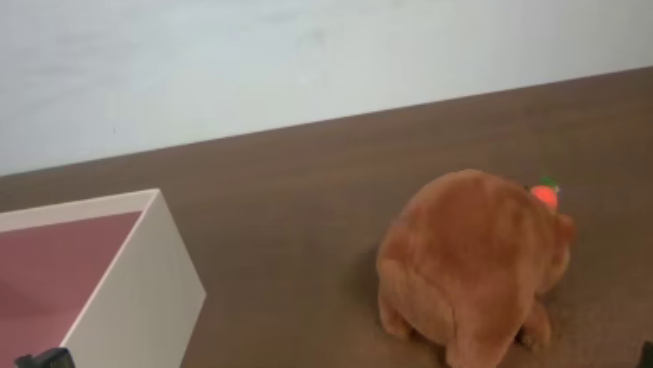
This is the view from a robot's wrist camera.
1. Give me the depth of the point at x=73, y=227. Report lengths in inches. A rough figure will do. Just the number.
15
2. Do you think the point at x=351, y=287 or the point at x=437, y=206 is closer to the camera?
point at x=437, y=206
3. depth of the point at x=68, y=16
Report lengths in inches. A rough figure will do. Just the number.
24
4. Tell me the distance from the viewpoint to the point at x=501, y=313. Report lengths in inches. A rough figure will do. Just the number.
11
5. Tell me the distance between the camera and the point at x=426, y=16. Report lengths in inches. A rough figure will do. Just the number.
23
